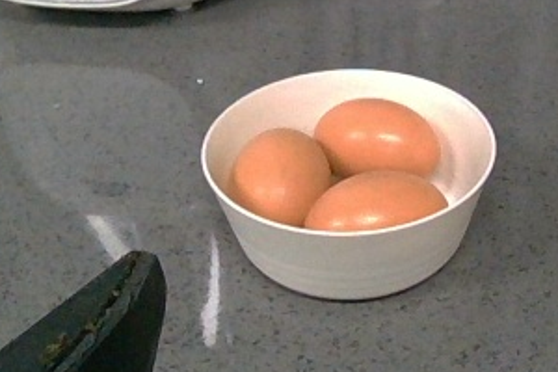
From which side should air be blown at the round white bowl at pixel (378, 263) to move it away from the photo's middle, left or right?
left
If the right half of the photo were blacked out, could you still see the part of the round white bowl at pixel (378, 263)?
no
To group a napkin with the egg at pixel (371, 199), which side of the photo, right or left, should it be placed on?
right
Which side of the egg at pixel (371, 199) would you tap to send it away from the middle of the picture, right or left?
left
